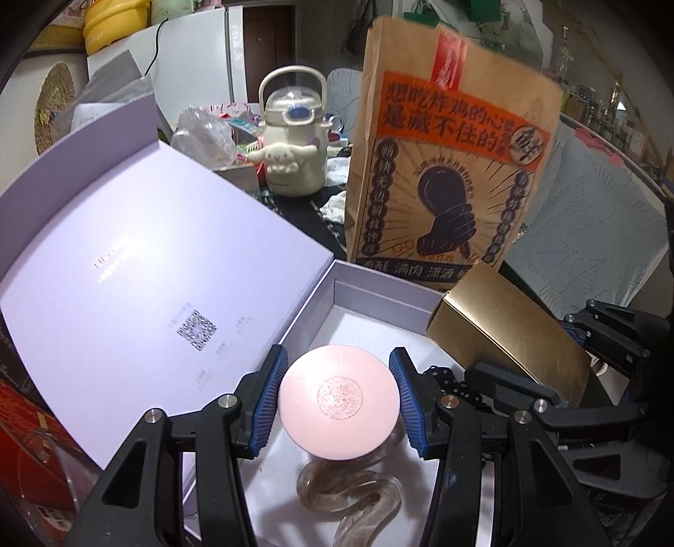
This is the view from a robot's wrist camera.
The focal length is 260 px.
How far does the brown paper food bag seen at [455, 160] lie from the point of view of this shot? 15.2 cm
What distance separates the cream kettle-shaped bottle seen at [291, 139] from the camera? 29.2 cm
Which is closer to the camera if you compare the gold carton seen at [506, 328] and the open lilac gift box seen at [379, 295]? The gold carton
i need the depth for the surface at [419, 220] 19.0 cm
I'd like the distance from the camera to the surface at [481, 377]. 11.2 cm
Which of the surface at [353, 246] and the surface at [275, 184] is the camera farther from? The surface at [275, 184]
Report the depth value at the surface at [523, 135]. 12.5 cm
